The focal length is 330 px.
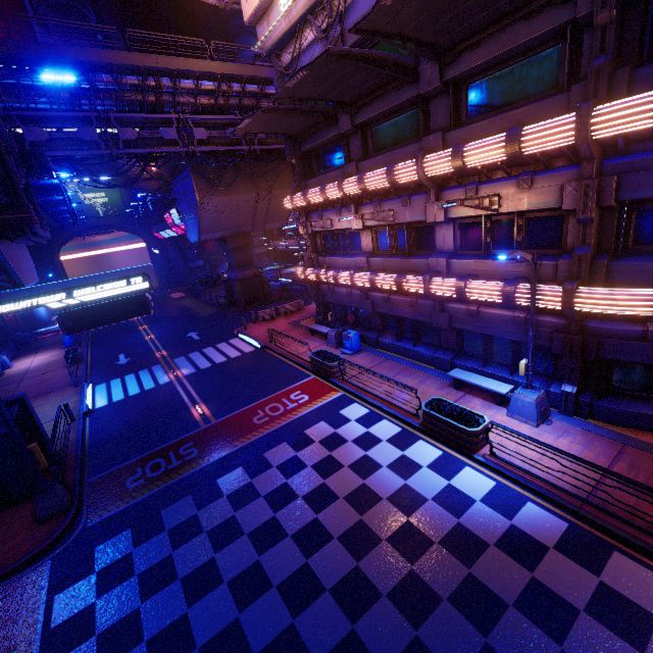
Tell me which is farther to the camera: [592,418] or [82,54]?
[82,54]

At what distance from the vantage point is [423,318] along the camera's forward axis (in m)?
15.8

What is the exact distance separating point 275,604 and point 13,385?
26417 millimetres

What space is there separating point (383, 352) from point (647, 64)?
14.1 meters

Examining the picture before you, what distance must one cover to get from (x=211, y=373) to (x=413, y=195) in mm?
15123

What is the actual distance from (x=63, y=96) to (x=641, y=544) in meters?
32.9

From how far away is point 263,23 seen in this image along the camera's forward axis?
1711 cm

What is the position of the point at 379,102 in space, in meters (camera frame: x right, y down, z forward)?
(2.27, -9.69, 14.12)

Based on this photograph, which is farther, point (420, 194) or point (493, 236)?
point (420, 194)

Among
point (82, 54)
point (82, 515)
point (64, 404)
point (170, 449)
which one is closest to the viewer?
point (82, 515)

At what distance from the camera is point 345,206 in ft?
59.5

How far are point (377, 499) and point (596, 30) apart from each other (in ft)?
44.8

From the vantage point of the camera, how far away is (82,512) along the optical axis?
432 inches

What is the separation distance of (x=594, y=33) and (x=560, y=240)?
17.5ft

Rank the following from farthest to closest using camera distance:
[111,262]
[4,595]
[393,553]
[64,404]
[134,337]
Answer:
[111,262], [134,337], [64,404], [4,595], [393,553]

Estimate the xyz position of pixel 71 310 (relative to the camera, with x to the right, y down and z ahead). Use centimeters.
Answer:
(-800, -50, 1027)

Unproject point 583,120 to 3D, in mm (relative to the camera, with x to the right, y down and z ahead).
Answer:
(6588, -5279, 8383)

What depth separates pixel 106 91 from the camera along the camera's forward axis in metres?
21.4

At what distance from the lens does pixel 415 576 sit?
296 inches

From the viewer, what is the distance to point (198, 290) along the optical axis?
44.9 m

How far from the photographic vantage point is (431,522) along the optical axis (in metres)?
8.70

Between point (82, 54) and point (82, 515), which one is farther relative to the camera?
point (82, 54)

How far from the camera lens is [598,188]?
356 inches
